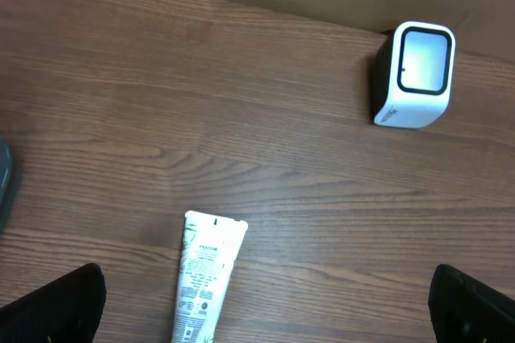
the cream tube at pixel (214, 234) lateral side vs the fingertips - Left.
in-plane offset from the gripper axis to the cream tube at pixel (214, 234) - 5.9 centimetres left; 15.7 centimetres down.
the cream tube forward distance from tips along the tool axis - 22.8 centimetres.
